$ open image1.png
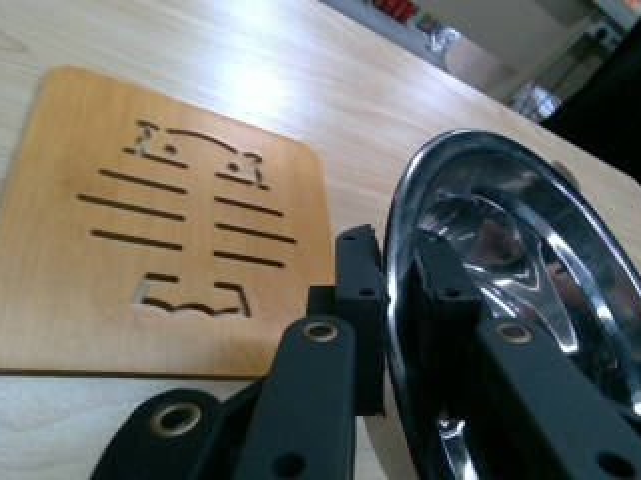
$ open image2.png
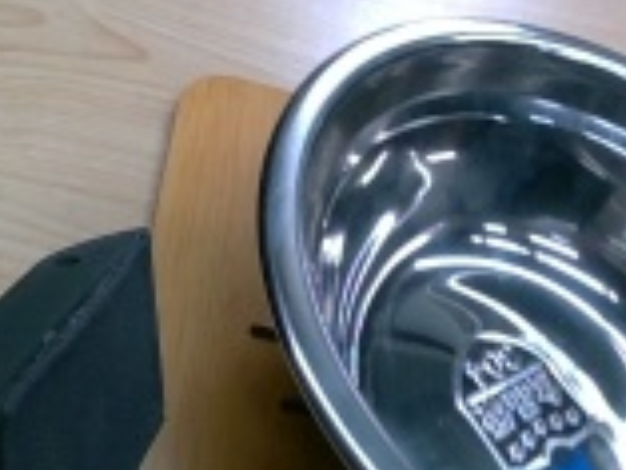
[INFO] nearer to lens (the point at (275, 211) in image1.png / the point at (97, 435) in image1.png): the point at (97, 435) in image1.png
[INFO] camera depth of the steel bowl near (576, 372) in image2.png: 0.190 m
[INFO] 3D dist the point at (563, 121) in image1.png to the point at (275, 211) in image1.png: 1.474 m
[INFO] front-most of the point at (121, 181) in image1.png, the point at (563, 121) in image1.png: the point at (121, 181) in image1.png
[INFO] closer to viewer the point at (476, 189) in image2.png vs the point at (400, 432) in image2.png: the point at (400, 432) in image2.png
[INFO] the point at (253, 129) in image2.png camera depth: 0.212 m
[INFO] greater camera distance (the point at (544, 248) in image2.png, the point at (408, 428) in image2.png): the point at (544, 248) in image2.png
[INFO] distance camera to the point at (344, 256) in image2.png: 0.179 m
